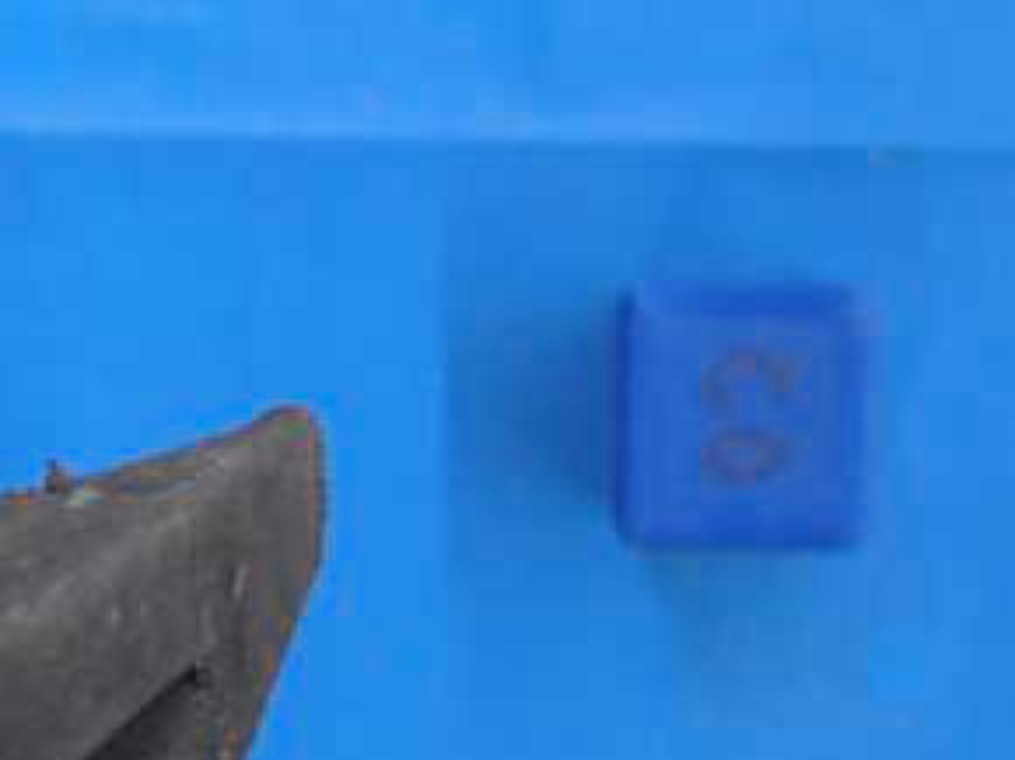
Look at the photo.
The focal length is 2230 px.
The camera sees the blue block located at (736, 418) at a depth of 34 cm.
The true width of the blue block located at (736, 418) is 4 cm.
